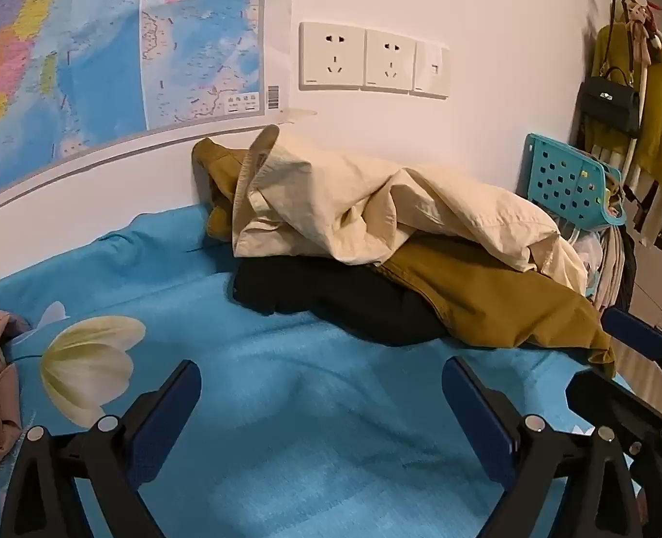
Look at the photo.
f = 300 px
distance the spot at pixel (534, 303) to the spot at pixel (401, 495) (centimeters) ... 20.7
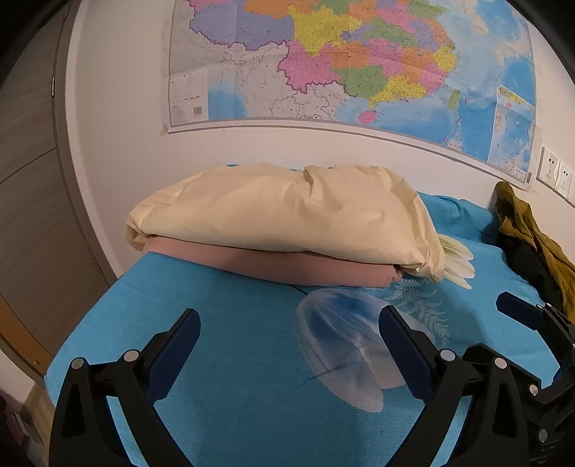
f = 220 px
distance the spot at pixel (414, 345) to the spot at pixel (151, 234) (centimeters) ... 33.4
